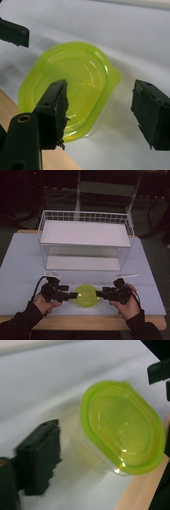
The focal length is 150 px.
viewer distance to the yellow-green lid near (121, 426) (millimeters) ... 150
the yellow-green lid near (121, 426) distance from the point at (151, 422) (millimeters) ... 43
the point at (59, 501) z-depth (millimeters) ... 150
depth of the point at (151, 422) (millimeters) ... 168
